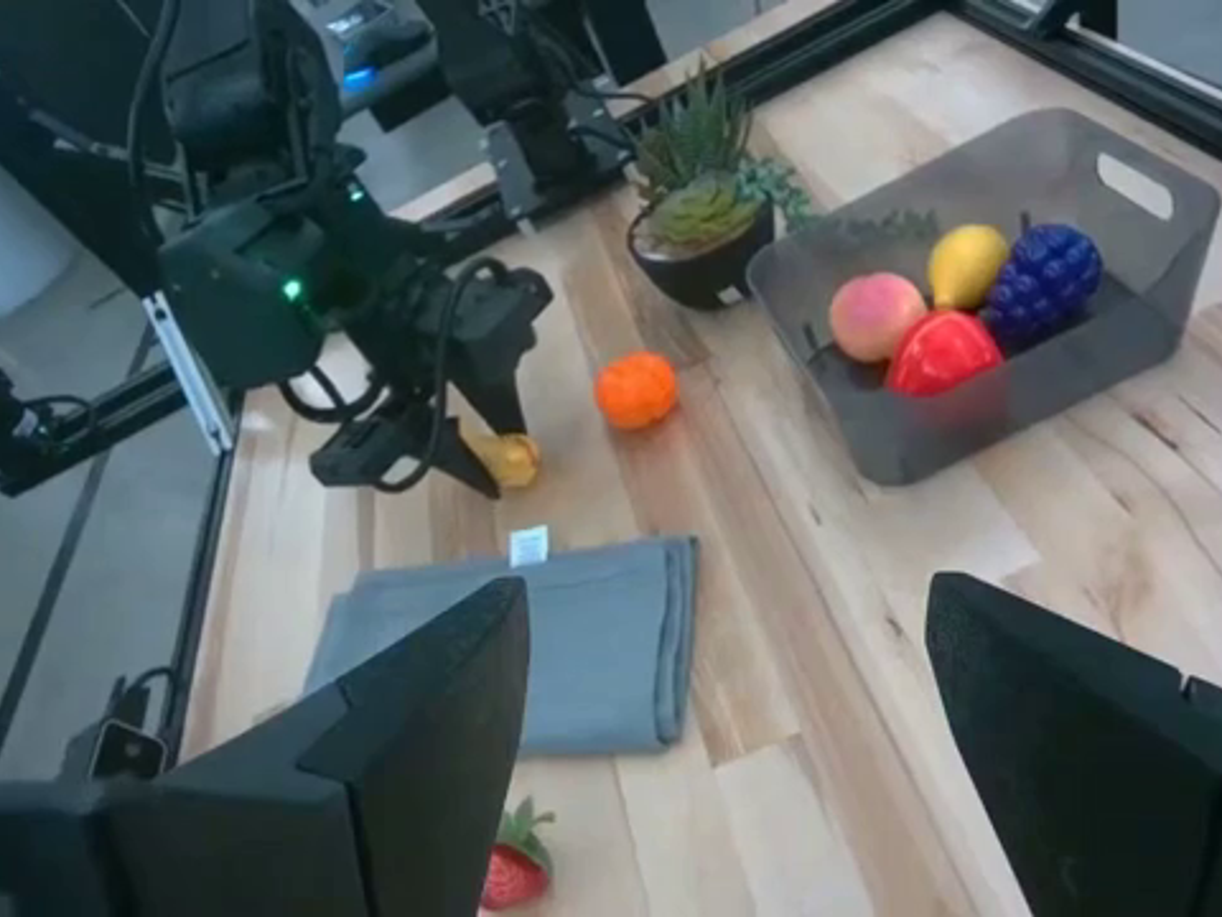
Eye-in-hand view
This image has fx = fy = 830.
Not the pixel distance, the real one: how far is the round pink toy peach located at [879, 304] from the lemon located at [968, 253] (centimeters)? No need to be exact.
Approximately 6 centimeters

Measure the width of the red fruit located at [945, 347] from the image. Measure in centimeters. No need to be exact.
Approximately 5 centimeters

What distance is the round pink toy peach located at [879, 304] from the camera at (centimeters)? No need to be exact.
Approximately 45 centimeters

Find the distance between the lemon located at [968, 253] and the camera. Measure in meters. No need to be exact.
Approximately 0.46 meters

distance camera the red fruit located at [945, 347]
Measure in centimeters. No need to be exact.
Approximately 40 centimeters

